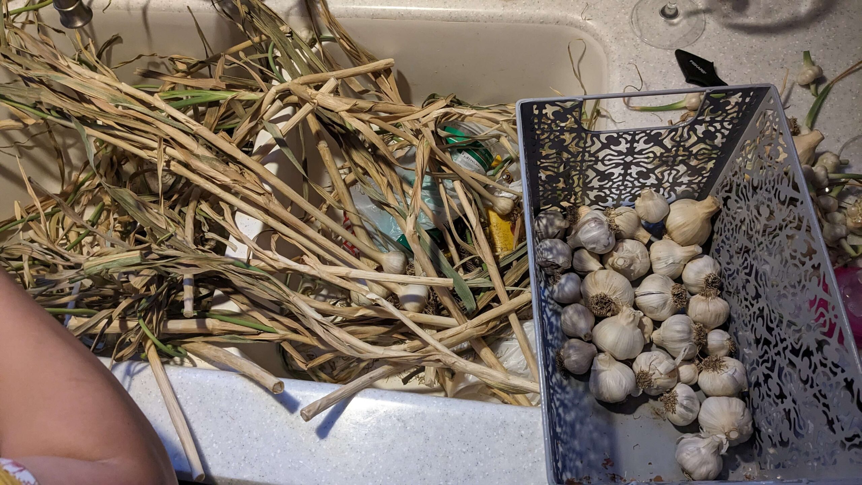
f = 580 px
Input: is the garlic bulb located at (690,220) thinner than 95 millimeters across
Answer yes or no.
Output: yes
Input: What's the distance to the garlic bulb located at (690,220) from the camera position?
Output: 581 millimeters
